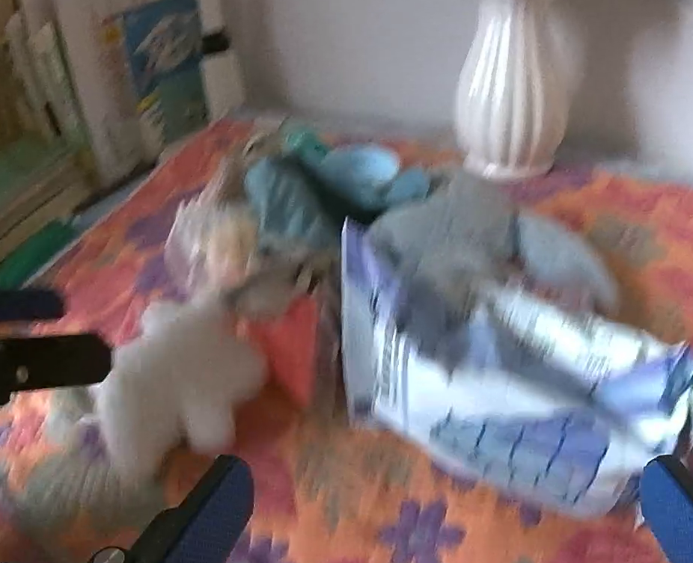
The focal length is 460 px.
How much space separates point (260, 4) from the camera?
507 millimetres

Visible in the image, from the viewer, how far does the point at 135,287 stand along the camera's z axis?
0.313 metres

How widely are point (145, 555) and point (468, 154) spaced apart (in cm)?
36.6

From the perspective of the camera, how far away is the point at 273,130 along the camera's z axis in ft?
1.606

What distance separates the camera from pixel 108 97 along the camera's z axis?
489mm

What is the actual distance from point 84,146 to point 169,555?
56.7 cm

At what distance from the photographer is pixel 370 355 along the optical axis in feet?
0.489

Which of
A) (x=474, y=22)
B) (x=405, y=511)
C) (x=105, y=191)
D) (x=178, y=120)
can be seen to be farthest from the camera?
(x=178, y=120)

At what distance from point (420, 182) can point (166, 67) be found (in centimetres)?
45.9

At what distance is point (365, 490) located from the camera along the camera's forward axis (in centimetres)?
16.7

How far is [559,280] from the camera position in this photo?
0.204 metres

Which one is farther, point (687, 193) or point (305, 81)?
point (305, 81)

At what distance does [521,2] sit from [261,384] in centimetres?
30.3

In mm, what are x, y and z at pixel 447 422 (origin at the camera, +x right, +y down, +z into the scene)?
(29, 42, 129)

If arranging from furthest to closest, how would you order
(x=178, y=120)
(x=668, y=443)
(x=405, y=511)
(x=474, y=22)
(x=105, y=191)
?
(x=178, y=120)
(x=105, y=191)
(x=474, y=22)
(x=405, y=511)
(x=668, y=443)

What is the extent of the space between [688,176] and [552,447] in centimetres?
36.9

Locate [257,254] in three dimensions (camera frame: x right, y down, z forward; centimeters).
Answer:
(-4.3, -1.3, 22.0)

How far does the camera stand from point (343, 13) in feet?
1.524

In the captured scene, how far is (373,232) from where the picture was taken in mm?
250

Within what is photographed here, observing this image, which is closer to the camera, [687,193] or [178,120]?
[687,193]

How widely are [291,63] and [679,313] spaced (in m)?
0.512

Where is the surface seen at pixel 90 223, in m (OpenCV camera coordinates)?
(-0.292, -0.070, 0.461)

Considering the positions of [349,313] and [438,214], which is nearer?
[349,313]
